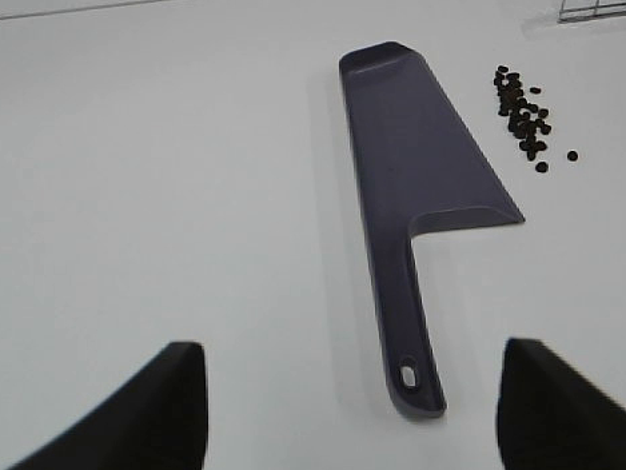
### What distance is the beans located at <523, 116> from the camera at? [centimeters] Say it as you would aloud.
Fifty-three centimetres.

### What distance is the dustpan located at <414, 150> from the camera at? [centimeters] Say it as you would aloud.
Fifty centimetres.

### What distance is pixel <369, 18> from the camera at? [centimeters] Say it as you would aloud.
Sixty-four centimetres.

